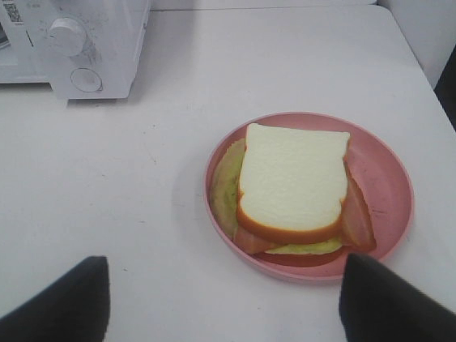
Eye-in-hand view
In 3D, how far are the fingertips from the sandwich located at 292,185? 10.4in
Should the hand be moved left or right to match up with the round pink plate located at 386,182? Right
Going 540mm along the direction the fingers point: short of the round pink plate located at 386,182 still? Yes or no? No
